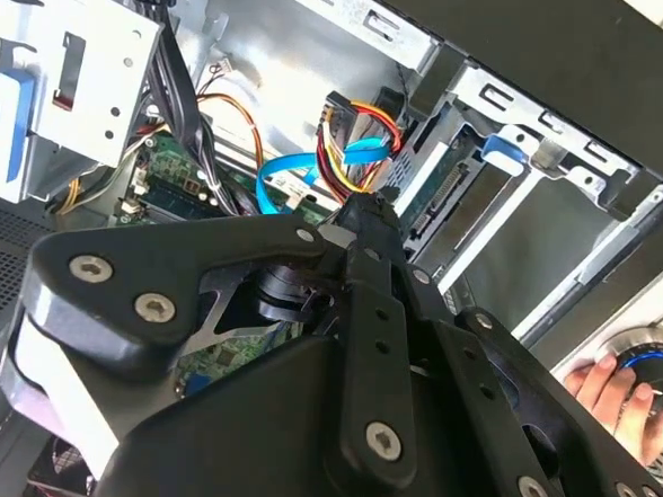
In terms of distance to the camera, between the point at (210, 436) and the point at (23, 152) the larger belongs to the point at (23, 152).
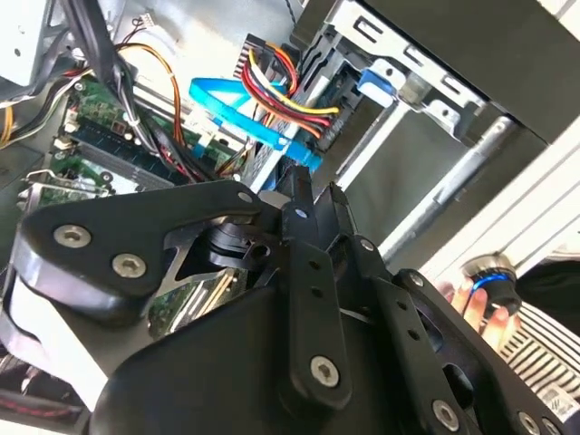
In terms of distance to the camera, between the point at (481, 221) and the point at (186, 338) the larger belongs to the point at (481, 221).
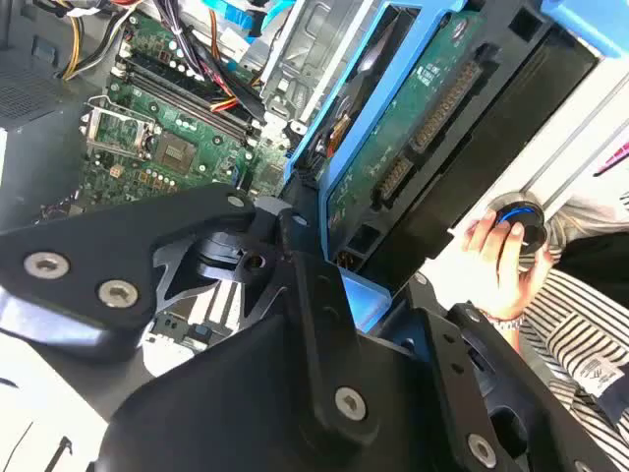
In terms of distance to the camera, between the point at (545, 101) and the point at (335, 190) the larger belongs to the point at (335, 190).
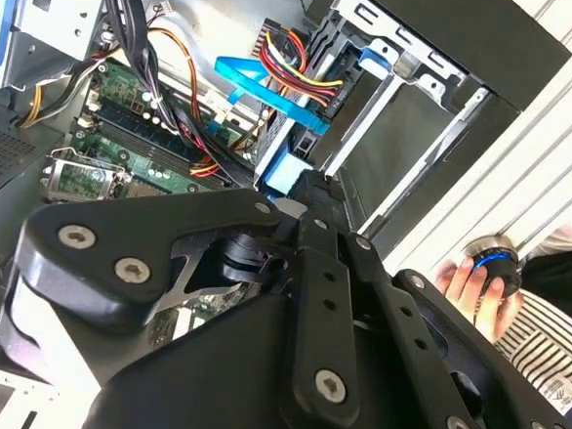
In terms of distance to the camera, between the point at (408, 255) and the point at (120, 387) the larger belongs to the point at (408, 255).
